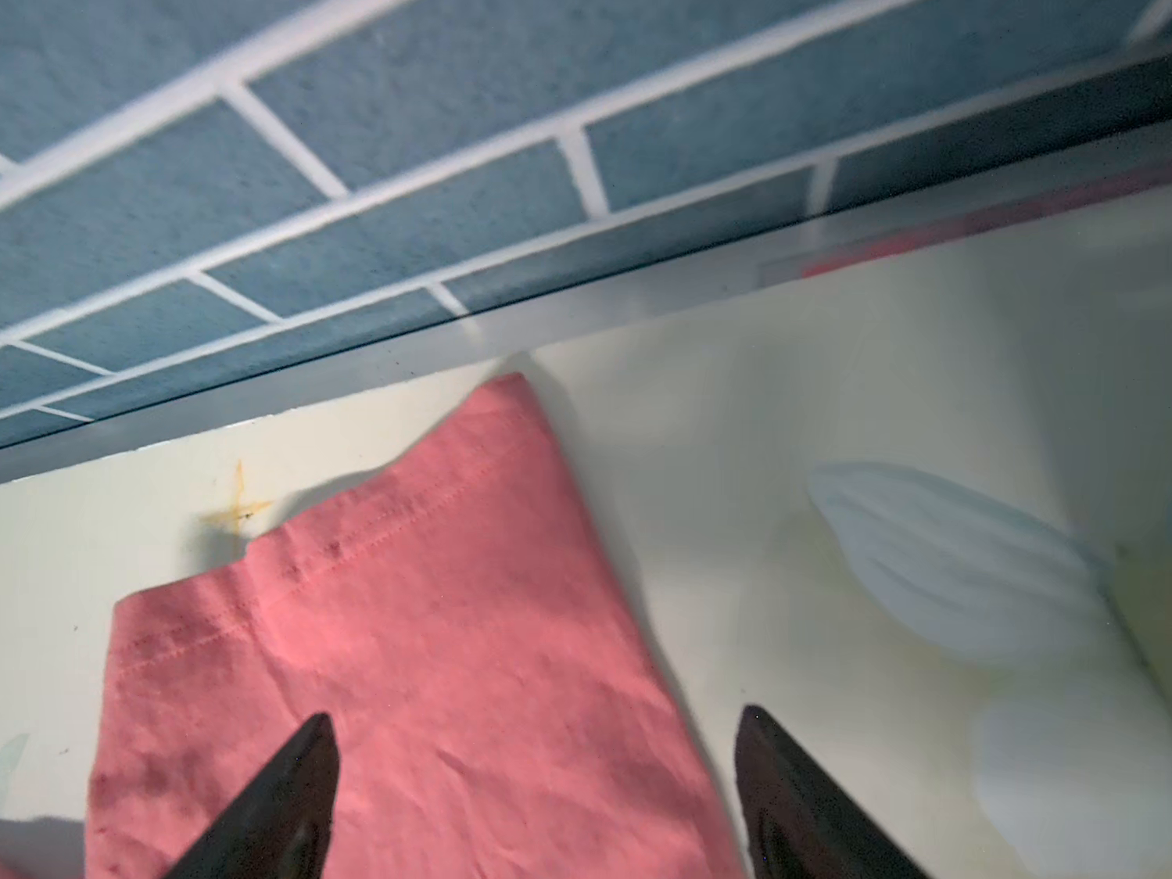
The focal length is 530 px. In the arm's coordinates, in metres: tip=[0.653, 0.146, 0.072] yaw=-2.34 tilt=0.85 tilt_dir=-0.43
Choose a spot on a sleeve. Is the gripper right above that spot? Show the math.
Sleeve: pixel (413, 635)
Where the gripper would land: (583, 693)
Offset right in the picture ≈ -0.052 m
Offset up in the picture ≈ 0.014 m
Picture right, in the arm's axes = (cos(yaw), sin(yaw)) = (cos(-2.34), sin(-2.34)) = (-0.696, -0.718)
Picture up, in the arm's axes = (-sin(yaw), cos(yaw)) = (0.718, -0.696)
Move = offset right × picture right + offset up × picture up = -0.052 × (-0.696, -0.718) + 0.014 × (0.718, -0.696) = (0.046, 0.028) m
Goal = tip + move = (0.653, 0.146) + (0.046, 0.028) = (0.699, 0.174) m
Length of the move = √(0.046² + 0.028²) = 0.054 m
Lined up (within 0.02 m)? 0.054 ≥ 0.02, so no
